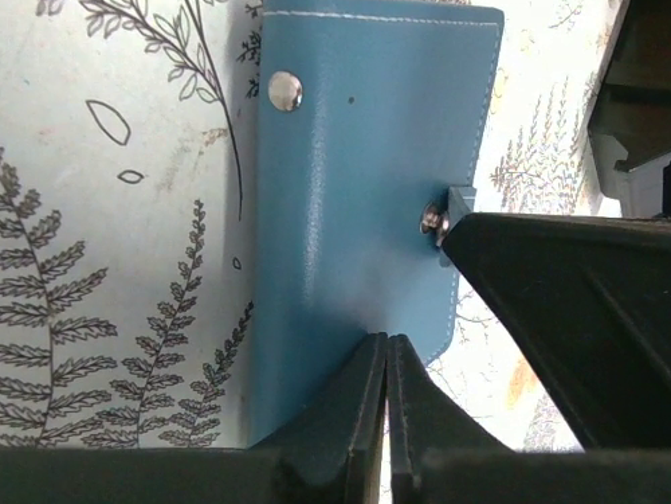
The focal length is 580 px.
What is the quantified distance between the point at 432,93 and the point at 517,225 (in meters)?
0.036

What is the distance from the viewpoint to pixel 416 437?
0.079m

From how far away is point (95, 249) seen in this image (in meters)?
0.095

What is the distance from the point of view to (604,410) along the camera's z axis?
4.79 inches

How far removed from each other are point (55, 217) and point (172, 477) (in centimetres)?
6.6

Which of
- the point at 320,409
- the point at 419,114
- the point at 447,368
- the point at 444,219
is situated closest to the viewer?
the point at 320,409

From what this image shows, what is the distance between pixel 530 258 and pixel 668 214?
308 millimetres

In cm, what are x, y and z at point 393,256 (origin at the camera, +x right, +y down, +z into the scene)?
(1.4, 0.1, 13.9)

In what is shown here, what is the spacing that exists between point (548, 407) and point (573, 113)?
25.0 centimetres

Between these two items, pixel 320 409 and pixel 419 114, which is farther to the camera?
pixel 419 114

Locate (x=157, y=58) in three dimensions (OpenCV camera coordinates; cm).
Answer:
(-2.8, -3.1, 9.5)

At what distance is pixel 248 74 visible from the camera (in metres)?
0.111

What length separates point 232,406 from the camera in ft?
0.430

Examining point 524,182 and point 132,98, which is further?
point 524,182

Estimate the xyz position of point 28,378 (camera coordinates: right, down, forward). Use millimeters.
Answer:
(-46, 19, 91)

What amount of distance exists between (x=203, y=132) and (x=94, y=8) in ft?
0.086

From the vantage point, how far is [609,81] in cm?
31.4

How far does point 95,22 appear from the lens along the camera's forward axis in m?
0.086

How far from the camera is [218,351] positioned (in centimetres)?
12.3

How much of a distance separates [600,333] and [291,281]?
6.8cm

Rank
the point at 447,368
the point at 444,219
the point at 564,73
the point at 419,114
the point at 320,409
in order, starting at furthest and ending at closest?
the point at 564,73 > the point at 447,368 > the point at 444,219 > the point at 419,114 > the point at 320,409

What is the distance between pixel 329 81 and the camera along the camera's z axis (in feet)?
0.336

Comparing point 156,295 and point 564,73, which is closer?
point 156,295
